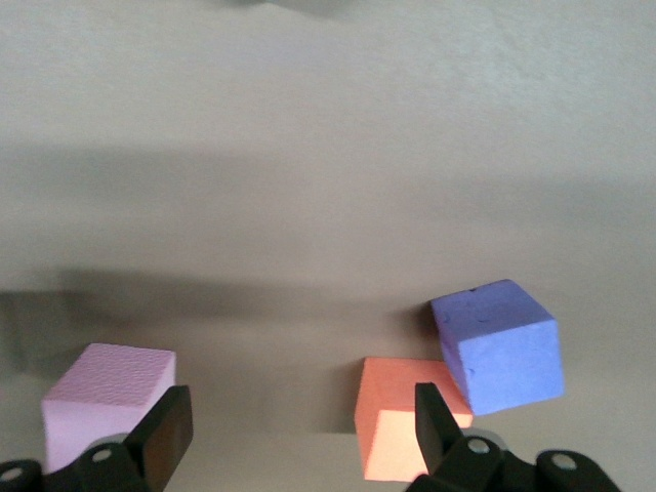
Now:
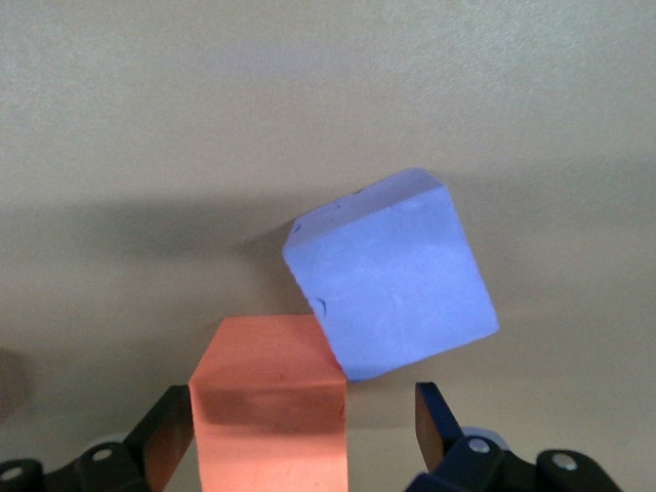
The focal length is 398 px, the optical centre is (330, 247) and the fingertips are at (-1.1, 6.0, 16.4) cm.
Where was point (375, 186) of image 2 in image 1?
[488, 290]
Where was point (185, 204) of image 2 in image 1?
[358, 285]
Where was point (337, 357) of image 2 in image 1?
[470, 400]
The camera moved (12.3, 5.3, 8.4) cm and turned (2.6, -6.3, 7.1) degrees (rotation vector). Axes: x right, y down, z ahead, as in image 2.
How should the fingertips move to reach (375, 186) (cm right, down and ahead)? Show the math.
In image 1: (488, 290)
Lens distortion: small
With the camera's turn undone = (488, 290) rotated by (-2.6, 6.3, -7.1) degrees = (548, 287)
Disparity in x = 548 - 375 = 173 px
Pixels from centre = 548 - 330 = 218 px
Depth = (focal length * move right - pixels from centre * move ahead) / disparity = (398 * 12.3 - 218 * 8.4) / 173 = (4895.4 - 1831.2) / 173 = 3064.2 / 173 = 17.7 cm
Right of the camera = (x - centre x) * depth / focal length = (375 - 330) * 17.7 / 398 = 2.0 cm
Down from the camera = (y - centre y) * depth / focal length = (186 - 247) * 17.7 / 398 = -2.7 cm
From the fingertips = (right, down, depth) - fingertips = (2.0, -2.7, 17.7) - (-1.1, 6.0, 16.4) = (3.1, -8.7, 1.3) cm
Is that point where the fingertips would close? no
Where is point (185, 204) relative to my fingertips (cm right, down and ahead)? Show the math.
In image 1: (358, 285)
Lens distortion: small
With the camera's turn undone = (358, 285) rotated by (-2.6, 6.3, -7.1) degrees = (408, 297)
Disparity in x = 408 - 185 = 223 px
Pixels from centre = 408 - 330 = 78 px
Depth = (focal length * move right - pixels from centre * move ahead) / disparity = (398 * 12.3 - 78 * 8.4) / 223 = (4895.4 - 655.2) / 223 = 4240.2 / 223 = 19.0 cm
Right of the camera = (x - centre x) * depth / focal length = (185 - 330) * 19.0 / 398 = -6.9 cm
Down from the camera = (y - centre y) * depth / focal length = (204 - 247) * 19.0 / 398 = -2.1 cm
From the fingertips = (right, down, depth) - fingertips = (-6.9, -2.1, 19.0) - (-1.1, 6.0, 16.4) = (-5.8, -8.1, 2.6) cm
Is that point where the fingertips would close? no
